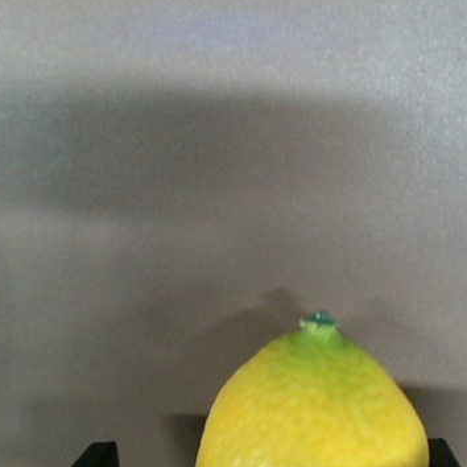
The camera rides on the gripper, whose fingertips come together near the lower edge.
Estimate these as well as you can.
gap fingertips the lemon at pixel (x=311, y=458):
60 millimetres
